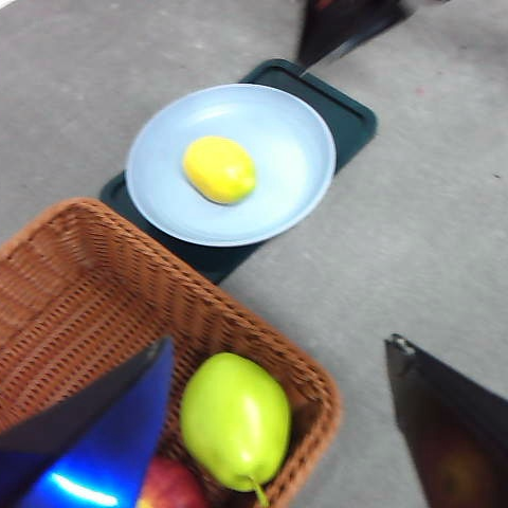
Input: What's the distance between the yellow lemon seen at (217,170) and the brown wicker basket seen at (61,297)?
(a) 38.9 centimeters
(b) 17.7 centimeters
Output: (b)
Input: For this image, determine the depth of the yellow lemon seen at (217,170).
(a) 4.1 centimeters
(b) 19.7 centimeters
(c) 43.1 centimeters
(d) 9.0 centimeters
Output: (c)
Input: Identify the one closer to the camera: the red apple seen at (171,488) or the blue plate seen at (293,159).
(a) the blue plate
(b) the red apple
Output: (b)
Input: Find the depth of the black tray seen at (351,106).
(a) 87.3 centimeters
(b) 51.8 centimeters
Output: (b)
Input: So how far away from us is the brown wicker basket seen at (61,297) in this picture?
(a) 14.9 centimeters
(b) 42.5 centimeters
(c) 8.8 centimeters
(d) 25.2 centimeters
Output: (b)
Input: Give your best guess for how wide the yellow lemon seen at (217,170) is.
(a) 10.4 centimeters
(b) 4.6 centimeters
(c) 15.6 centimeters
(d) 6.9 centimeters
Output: (d)
